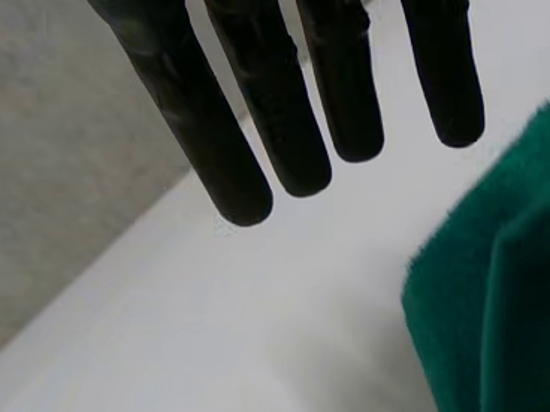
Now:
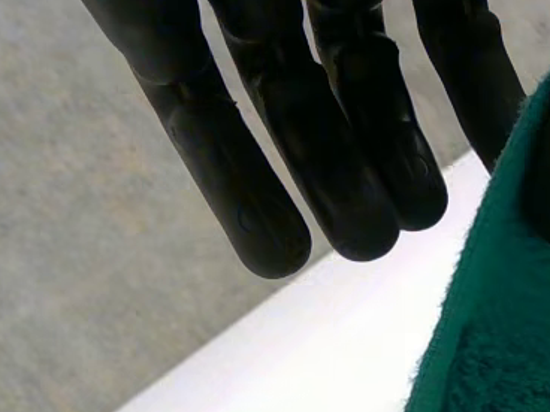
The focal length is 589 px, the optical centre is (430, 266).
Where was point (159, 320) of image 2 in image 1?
[64, 213]
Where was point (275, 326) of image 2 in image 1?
[191, 199]
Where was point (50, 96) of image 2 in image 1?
out of view
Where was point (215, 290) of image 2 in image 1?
[122, 175]
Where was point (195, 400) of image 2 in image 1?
[115, 284]
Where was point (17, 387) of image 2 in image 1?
out of view
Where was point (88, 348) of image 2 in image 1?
out of view
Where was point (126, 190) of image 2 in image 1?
out of view
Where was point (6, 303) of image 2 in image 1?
out of view
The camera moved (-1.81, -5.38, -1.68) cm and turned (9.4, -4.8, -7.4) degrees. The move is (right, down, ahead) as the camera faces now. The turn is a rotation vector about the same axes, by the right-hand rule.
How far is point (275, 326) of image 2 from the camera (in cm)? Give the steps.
Same point in image 1: (191, 199)
Lens distortion: small
With the camera's turn undone = (191, 199) rotated by (-9.4, 4.8, 7.4) degrees = (252, 270)
Shift in y = 270 - 326 = -56 px
Pixels from centre = 270 - 266 = 4 px
Depth = (focal length · move down - pixels from centre · move ahead) / shift = (589 · (-5.38) - 4 · (-1.68)) / (-56) = (-3168.82 - (-6.72)) / (-56) = -3162.1 / (-56) = 56.5 cm
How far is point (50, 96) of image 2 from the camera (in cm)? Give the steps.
Same point in image 1: out of view, so can't triangulate
Depth ≈ 52.7 cm
